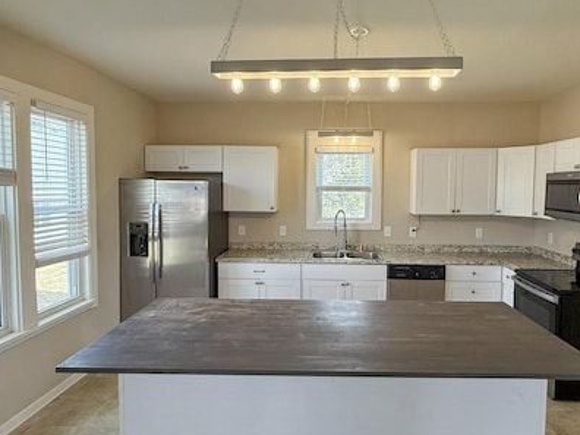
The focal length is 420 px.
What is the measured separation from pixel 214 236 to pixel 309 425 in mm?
2505

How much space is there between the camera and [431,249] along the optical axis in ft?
15.3

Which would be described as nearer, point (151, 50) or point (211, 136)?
point (151, 50)

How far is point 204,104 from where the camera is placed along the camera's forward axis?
4849 millimetres

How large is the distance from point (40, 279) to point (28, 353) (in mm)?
509

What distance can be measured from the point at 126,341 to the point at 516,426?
194 cm

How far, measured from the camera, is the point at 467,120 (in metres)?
4.54

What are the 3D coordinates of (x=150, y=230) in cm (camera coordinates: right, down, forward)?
(-130, 12, 408)

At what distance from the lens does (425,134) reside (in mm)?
4600

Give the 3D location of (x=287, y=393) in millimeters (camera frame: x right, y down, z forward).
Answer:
(-2, 874, 2119)

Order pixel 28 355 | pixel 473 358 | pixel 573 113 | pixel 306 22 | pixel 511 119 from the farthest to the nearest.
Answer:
pixel 511 119
pixel 573 113
pixel 28 355
pixel 306 22
pixel 473 358

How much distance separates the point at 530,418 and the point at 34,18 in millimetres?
3520

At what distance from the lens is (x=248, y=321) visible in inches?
92.1

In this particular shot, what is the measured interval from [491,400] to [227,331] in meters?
1.36

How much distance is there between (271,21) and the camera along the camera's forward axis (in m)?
2.51

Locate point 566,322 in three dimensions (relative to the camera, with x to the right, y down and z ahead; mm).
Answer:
(2039, 775, 2949)

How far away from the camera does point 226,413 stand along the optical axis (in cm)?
215

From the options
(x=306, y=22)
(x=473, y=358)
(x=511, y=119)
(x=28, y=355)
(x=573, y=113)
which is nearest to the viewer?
(x=473, y=358)

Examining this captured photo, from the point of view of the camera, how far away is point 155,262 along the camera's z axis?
4.09 meters

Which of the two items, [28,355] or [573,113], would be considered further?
[573,113]

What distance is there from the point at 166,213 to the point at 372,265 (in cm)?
205

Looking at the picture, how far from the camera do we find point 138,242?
4.11 metres

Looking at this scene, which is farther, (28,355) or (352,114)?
(352,114)
